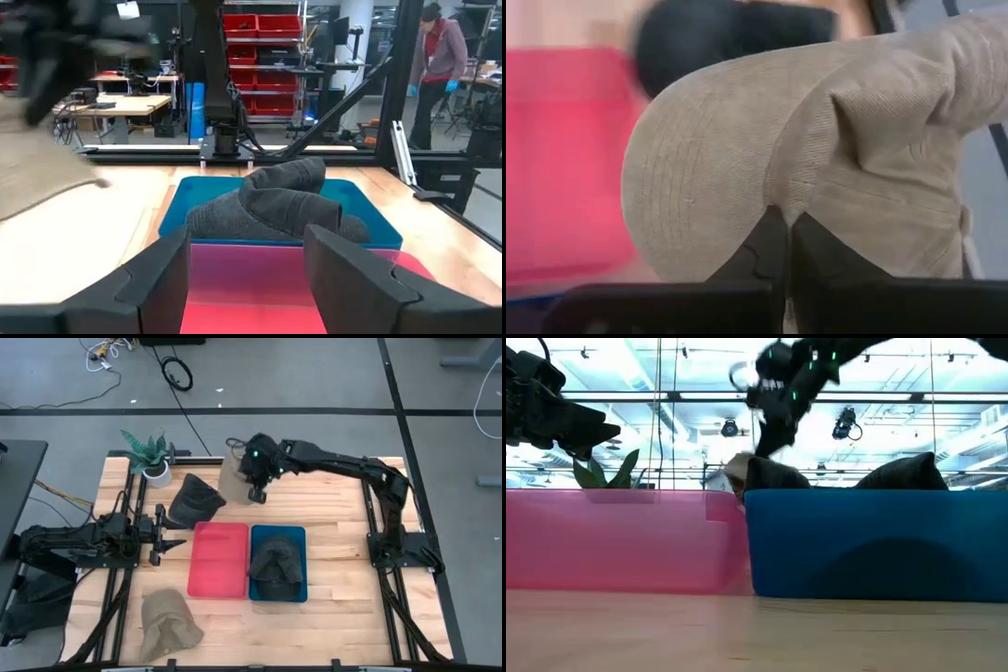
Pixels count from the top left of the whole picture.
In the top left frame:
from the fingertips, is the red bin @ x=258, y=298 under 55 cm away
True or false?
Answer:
true
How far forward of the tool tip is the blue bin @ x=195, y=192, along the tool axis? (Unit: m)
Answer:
approx. 0.384 m
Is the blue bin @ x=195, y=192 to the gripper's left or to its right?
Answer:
left
